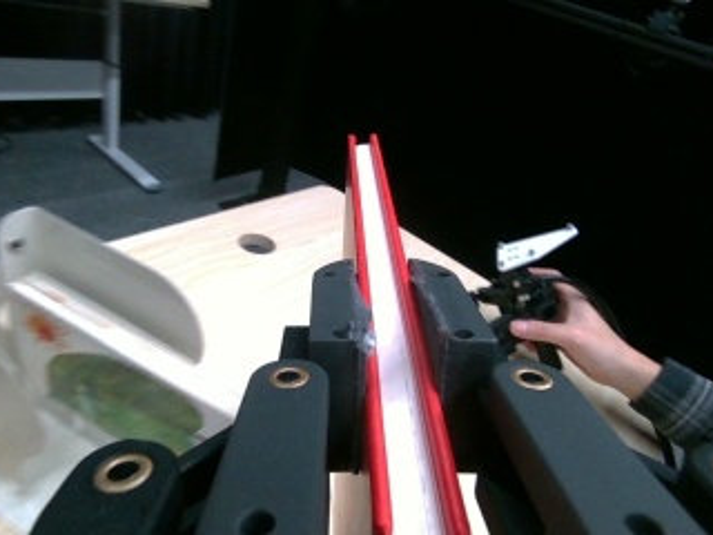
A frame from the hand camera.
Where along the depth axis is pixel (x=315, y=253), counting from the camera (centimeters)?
That's 66 cm.
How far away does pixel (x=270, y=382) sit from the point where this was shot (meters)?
Its depth is about 0.07 m.
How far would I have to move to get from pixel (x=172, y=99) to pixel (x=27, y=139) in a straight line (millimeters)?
778 mm or so.
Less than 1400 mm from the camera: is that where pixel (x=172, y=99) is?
Nope.
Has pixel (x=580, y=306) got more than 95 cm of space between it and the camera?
Nope.
